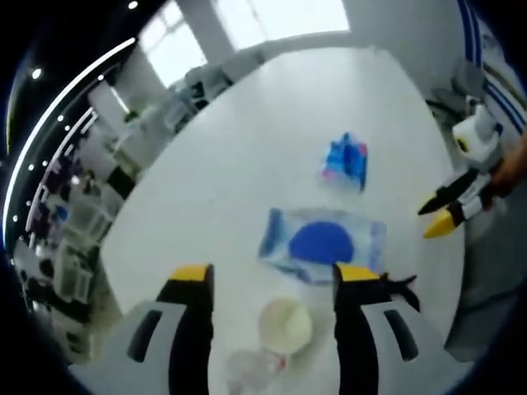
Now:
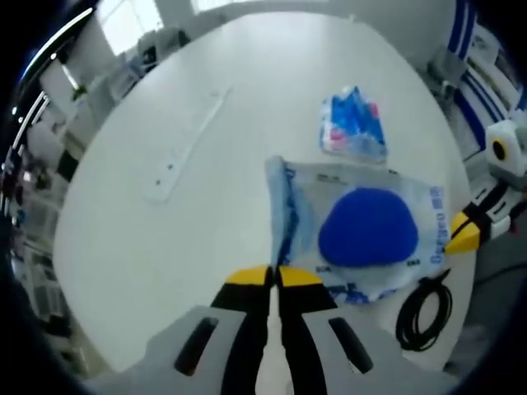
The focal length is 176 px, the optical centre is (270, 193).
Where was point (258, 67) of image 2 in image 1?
[283, 118]
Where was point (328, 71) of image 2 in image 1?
[336, 116]
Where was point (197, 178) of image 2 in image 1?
[234, 201]
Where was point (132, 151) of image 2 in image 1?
[189, 178]
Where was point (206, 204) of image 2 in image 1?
[238, 216]
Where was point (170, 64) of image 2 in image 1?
[216, 107]
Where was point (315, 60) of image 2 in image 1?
[328, 106]
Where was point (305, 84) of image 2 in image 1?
[315, 132]
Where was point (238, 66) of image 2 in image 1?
[268, 116]
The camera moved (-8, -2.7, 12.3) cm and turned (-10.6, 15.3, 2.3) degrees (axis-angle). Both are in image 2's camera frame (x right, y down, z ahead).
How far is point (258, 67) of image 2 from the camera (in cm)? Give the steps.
Same point in image 1: (283, 118)
Lens distortion: too large to triangulate
Depth ≈ 37.6 cm
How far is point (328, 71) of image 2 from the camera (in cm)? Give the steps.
Same point in image 1: (336, 116)
Lens distortion: too large to triangulate
Depth ≈ 34.7 cm
